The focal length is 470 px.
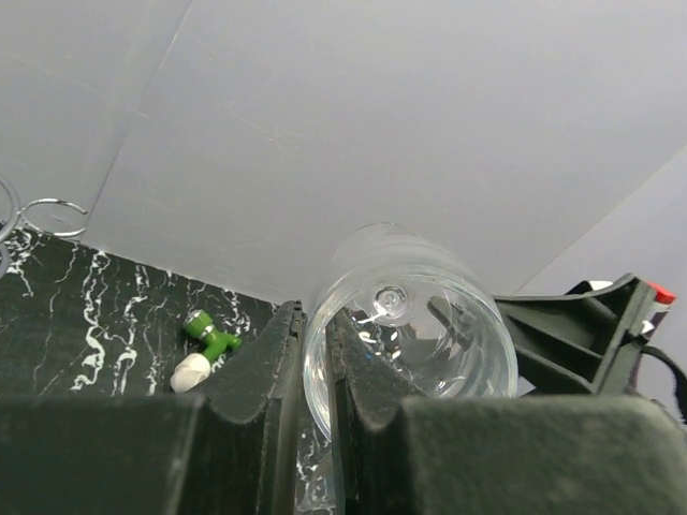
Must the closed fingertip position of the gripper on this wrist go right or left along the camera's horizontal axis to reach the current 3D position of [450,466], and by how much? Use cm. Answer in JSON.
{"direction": "right", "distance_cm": 1.7}

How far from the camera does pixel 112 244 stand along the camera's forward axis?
2.242 feet

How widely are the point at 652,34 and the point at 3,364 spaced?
946mm

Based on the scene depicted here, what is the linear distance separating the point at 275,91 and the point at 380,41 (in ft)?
0.491

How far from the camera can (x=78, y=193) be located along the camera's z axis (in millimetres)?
621

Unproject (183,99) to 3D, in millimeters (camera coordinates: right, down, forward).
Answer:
(-205, -201, 581)

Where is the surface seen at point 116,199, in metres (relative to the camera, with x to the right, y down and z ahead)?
(-0.322, -0.083, 0.641)

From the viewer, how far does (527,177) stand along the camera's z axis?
0.803 meters

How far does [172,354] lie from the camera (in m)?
0.626

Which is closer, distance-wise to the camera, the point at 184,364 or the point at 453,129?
the point at 184,364

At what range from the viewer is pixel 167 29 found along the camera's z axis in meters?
0.528

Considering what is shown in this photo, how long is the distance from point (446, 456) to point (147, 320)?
677mm

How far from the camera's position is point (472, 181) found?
78.2 cm

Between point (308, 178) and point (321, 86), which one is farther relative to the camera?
point (308, 178)

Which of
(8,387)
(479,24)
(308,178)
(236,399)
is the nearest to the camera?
(236,399)

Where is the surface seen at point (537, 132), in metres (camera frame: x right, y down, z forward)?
(0.306, -0.198, 0.749)

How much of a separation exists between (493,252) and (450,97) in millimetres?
346

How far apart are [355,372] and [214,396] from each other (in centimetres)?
2.8

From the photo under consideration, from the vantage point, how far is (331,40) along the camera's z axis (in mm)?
584

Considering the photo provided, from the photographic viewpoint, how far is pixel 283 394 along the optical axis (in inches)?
3.44

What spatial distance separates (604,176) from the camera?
2.762 feet

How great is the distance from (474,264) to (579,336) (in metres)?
0.672

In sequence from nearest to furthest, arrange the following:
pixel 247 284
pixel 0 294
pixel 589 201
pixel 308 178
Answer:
pixel 0 294, pixel 308 178, pixel 247 284, pixel 589 201

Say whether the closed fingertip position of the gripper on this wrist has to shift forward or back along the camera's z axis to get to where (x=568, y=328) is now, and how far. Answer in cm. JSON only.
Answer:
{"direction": "forward", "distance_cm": 10.5}

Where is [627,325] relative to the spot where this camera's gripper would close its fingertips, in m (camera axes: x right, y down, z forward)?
(0.162, 0.017, 0.105)

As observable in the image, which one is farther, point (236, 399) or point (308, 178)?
point (308, 178)

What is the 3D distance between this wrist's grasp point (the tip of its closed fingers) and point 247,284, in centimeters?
67.2
